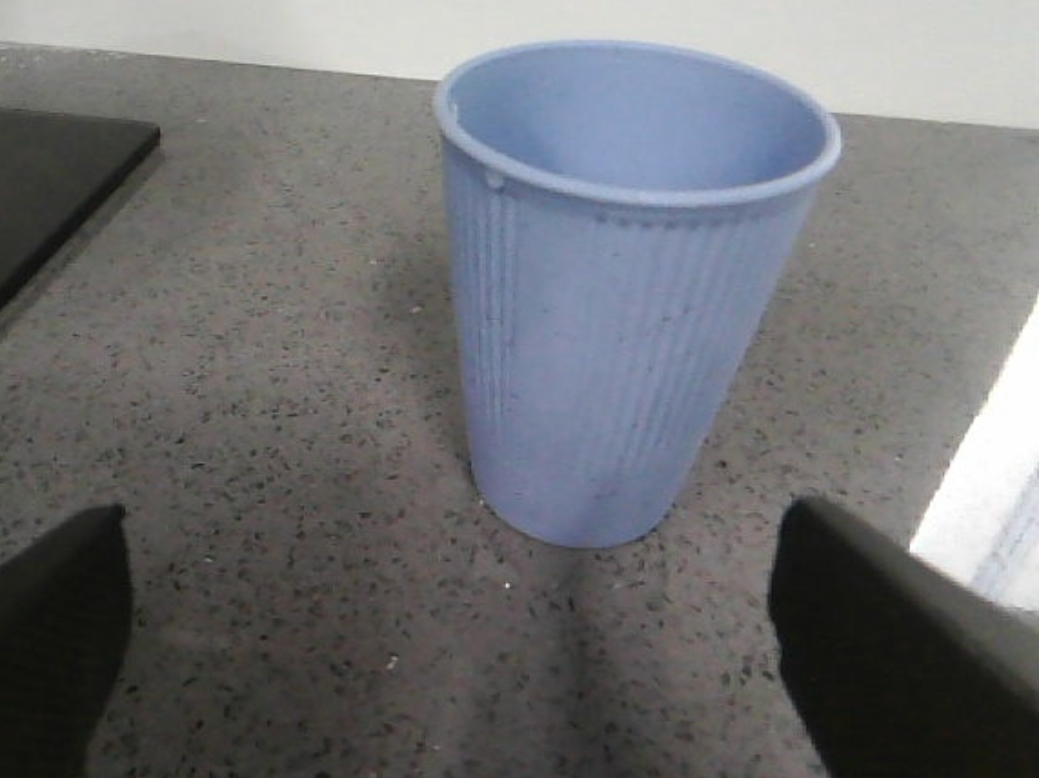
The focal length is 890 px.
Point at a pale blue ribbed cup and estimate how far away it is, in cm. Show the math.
Position in the image: (612, 144)
Edge pixels: (473, 471), (673, 47)
Apparent size = √((673 − 473)² + (471 − 47)²) = 469 px
Physical size ≈ 11.1 cm
Depth = focal length × physical size ÷ apparent size = 890 × 11.1 ÷ 469 = 21.1 cm
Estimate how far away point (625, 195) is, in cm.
14.9
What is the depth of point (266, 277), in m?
0.32
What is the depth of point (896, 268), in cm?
34.7
